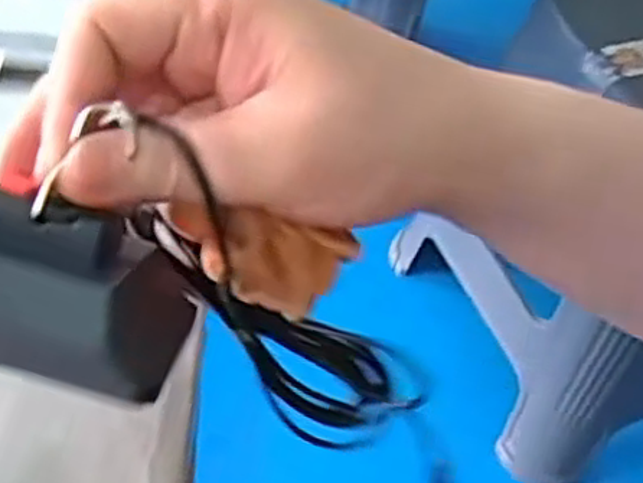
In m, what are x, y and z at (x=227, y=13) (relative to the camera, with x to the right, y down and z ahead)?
(-0.023, -0.055, 0.215)

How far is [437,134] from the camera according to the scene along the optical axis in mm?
229

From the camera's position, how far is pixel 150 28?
0.21 m

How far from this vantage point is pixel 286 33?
217mm

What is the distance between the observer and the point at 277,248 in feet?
0.78

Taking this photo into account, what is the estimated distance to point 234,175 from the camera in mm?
214

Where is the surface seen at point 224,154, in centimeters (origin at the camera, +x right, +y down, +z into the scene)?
(-2.3, -2.0, 21.2)

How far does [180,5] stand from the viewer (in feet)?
0.70

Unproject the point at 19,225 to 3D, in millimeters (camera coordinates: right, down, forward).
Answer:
(-70, -4, 204)

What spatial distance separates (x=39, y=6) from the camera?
1.335 feet

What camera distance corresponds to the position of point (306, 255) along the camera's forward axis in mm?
238

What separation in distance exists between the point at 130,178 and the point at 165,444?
12.8 cm

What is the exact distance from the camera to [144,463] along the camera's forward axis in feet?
0.99
